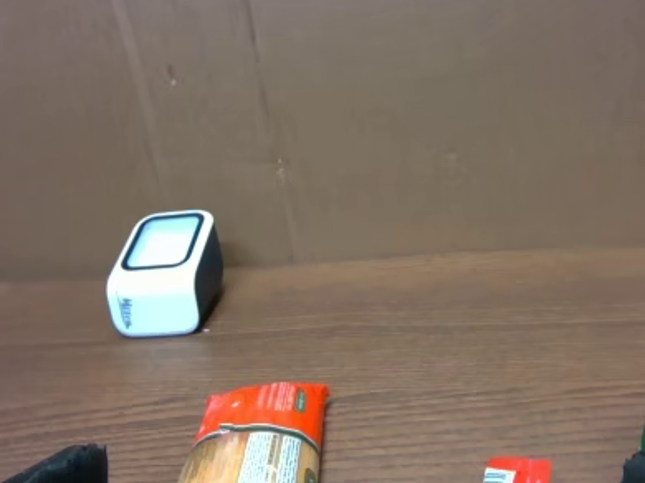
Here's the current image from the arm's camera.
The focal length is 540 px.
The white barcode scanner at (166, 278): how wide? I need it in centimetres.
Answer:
10.8 centimetres.
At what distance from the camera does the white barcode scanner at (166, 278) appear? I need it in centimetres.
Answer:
50.9 centimetres.
